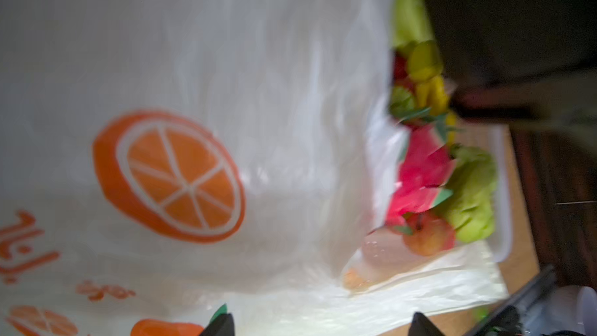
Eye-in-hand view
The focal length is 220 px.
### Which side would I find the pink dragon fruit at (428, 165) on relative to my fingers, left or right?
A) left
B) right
B)

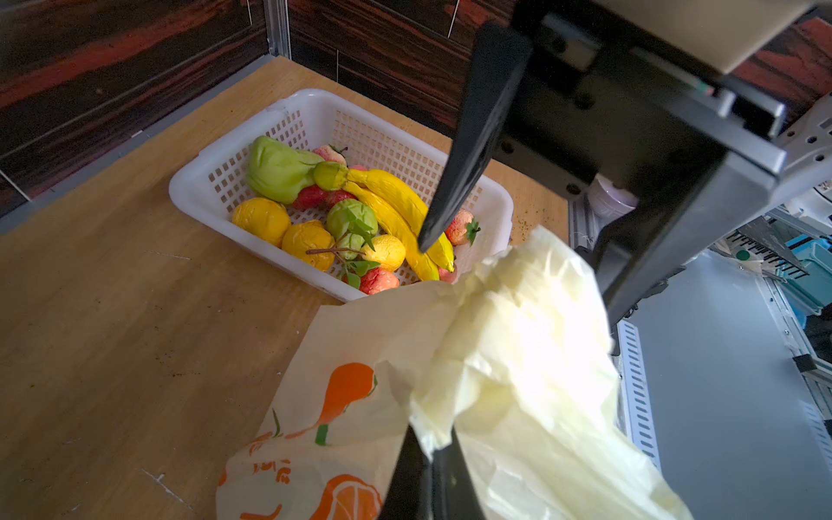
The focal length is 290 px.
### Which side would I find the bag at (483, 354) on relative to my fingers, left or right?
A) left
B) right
B)

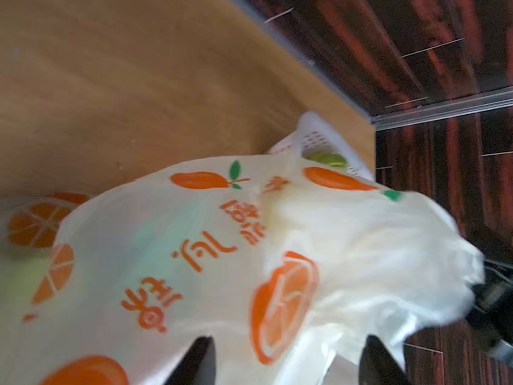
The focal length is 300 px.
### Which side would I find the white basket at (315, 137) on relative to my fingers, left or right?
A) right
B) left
A)

